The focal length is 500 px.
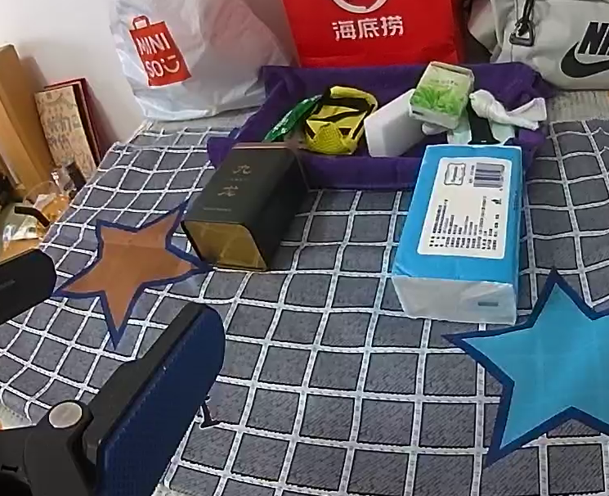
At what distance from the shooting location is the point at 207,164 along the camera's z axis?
635mm

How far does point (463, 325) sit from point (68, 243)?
47.6cm

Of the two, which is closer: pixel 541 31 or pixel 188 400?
pixel 188 400

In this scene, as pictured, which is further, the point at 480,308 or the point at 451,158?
the point at 451,158

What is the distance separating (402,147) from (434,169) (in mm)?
115

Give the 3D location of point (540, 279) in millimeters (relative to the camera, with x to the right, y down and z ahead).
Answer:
(190, 30, 380)

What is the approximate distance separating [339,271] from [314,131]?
195mm

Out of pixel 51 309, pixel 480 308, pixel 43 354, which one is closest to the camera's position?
pixel 480 308

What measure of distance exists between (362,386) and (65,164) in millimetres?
798

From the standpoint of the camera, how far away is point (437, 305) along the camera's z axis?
371 millimetres

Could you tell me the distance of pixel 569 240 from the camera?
395mm

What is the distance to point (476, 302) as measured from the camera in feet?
1.16

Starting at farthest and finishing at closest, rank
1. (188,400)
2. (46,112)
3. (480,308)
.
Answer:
(46,112) → (480,308) → (188,400)

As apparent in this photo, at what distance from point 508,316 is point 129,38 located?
23.98 inches

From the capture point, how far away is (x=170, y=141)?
0.70m

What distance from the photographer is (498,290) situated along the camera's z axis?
0.34m

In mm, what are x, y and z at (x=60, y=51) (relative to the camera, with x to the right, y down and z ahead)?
(-561, -385, 955)

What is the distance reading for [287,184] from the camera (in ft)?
1.64

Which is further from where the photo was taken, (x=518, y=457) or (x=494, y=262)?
(x=494, y=262)

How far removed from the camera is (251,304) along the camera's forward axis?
45.2cm

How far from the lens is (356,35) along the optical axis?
62.2cm

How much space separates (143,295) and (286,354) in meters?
0.18

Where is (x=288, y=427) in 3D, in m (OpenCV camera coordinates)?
(-0.017, 0.133, 0.362)
